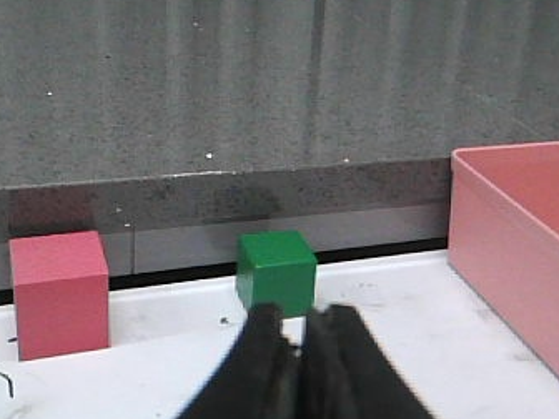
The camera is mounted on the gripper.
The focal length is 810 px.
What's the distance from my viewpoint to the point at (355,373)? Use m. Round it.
Around 0.10 metres

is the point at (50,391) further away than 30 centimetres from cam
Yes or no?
Yes

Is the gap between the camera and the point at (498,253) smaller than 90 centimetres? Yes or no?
Yes

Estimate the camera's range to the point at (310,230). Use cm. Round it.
Around 67 centimetres

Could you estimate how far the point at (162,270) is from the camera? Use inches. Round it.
Around 25 inches

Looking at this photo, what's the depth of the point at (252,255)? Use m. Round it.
Around 0.60 metres

